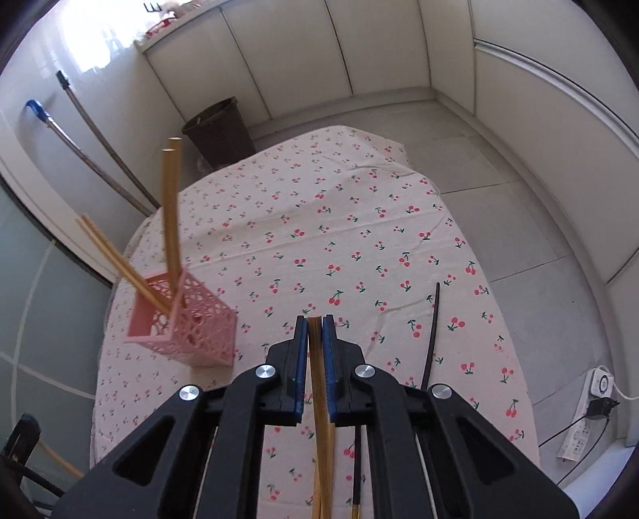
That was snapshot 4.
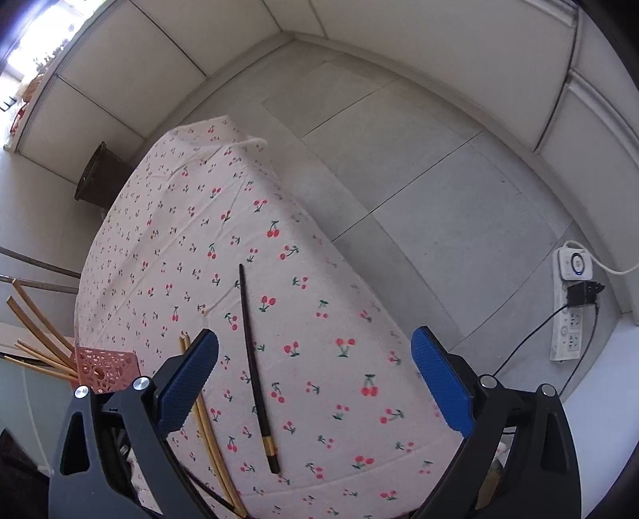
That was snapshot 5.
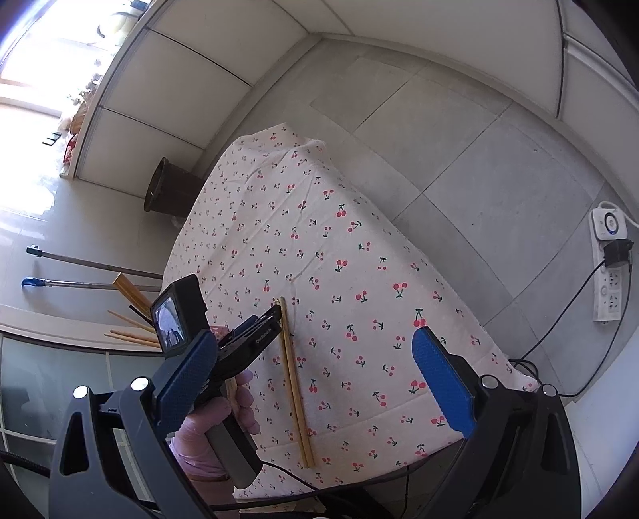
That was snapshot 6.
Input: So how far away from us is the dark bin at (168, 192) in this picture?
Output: 34.7in
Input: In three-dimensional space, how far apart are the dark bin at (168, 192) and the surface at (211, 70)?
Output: 23.1in
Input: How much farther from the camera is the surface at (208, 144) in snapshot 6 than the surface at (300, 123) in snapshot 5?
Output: 18.1in
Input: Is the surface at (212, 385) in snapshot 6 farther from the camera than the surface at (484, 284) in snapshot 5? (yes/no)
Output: no
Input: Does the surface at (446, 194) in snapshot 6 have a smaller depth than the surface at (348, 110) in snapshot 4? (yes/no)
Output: yes
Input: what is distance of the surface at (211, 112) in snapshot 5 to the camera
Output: 32.2in
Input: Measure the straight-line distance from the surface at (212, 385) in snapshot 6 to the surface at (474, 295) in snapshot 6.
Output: 17.6in
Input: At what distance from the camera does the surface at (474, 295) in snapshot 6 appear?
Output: 15.5in
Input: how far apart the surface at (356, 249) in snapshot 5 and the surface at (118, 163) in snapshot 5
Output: 38.3in
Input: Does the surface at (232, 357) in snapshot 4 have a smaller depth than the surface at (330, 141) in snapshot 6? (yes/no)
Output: yes
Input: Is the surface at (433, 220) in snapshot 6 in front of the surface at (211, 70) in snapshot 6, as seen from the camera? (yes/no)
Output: yes
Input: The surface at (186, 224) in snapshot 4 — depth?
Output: 16.0in
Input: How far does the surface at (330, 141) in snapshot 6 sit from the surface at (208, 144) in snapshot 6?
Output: 29.3in
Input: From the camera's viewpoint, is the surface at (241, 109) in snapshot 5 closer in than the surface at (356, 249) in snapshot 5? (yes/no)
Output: no
